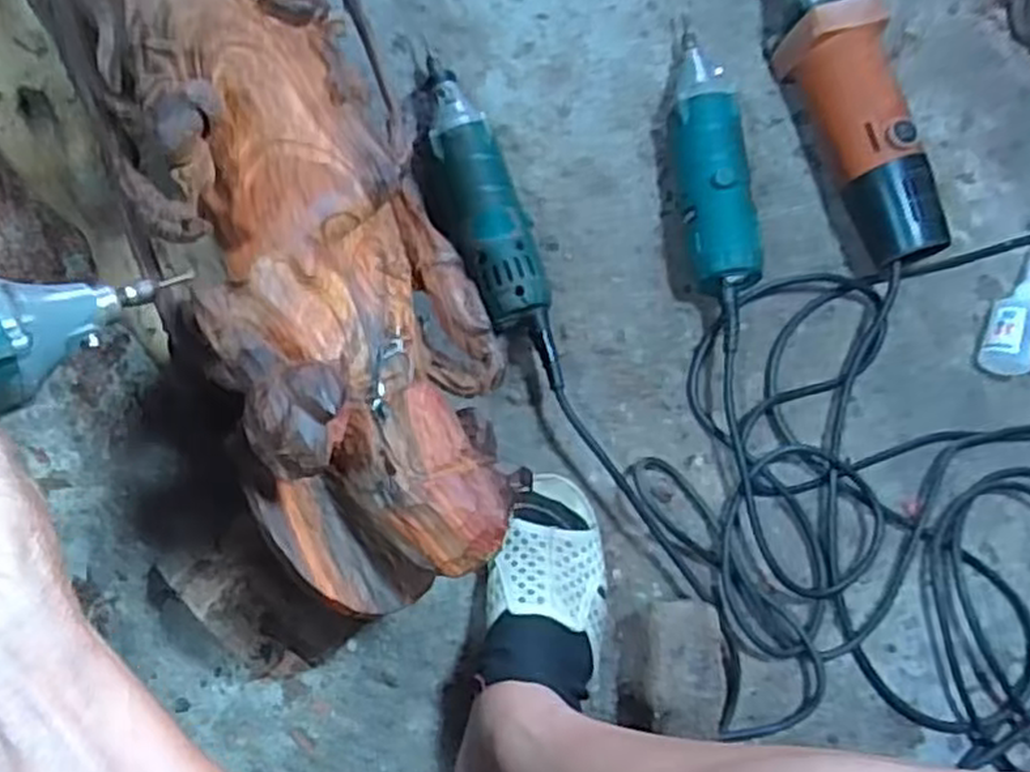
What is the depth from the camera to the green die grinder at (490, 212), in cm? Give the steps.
Opposite edges: (429, 60), (524, 323)
Actual size parallel to the image plane ~ 20.6 cm
Size in the image = sqrt((524 - 429)**2 + (323 - 60)**2) = 280 px
Focal length ~ 860 px
Depth = focal length * actual size / size in the image = 860 * 20.6 / 280 = 63.3 cm
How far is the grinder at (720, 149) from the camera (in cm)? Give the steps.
Opposite edges: (685, 32), (729, 295)
Actual size parallel to the image plane ~ 20.2 cm
Size in the image = sqrt((729 - 685)**2 + (295 - 32)**2) = 267 px
Depth = focal length * actual size / size in the image = 860 * 20.2 / 267 = 65.1 cm
